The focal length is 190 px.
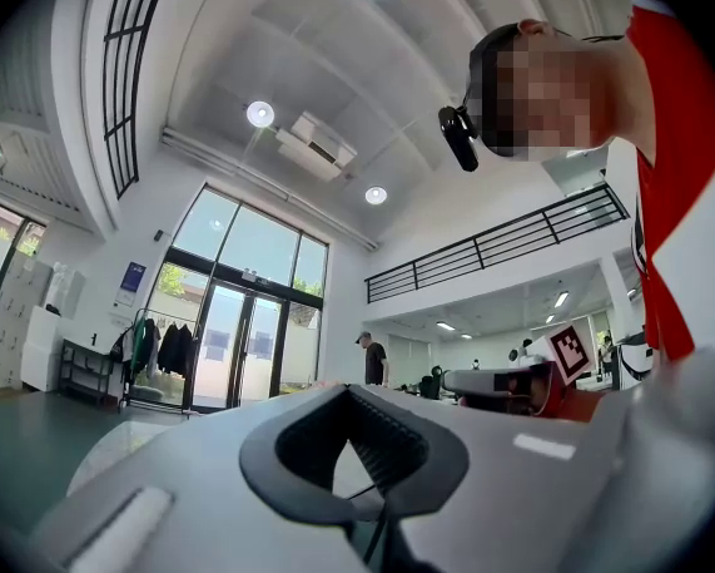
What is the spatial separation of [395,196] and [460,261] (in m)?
2.936

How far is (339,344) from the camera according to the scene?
449.2 centimetres

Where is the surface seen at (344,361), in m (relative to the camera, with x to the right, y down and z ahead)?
(-0.301, 1.854, 4.441)

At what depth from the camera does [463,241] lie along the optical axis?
12.790ft

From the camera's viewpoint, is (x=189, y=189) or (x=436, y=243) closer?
(x=189, y=189)

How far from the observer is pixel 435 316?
17.478 feet

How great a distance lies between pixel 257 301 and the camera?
11.772 ft

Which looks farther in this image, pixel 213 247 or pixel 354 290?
pixel 354 290

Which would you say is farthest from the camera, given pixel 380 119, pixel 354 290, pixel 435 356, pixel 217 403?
pixel 435 356

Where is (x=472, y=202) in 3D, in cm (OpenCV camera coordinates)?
(278.8, -204.3, 402.3)

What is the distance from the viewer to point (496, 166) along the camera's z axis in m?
3.731

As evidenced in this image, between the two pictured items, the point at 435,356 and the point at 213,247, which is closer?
the point at 213,247

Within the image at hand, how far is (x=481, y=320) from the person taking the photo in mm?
5339

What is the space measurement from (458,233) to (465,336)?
15.054 feet

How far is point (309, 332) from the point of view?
4.301m

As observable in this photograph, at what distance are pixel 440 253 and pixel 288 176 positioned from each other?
4.314m

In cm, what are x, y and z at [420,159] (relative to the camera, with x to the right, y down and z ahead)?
(168.5, -338.4, 444.5)

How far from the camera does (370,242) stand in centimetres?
577.7

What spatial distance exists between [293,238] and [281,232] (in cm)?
36.6

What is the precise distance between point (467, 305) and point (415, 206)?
3.139m

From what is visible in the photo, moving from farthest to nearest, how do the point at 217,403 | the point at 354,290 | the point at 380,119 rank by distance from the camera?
the point at 354,290 > the point at 380,119 > the point at 217,403

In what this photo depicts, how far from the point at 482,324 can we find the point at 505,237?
3.412 meters

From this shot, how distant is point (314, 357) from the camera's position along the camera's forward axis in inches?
164.83
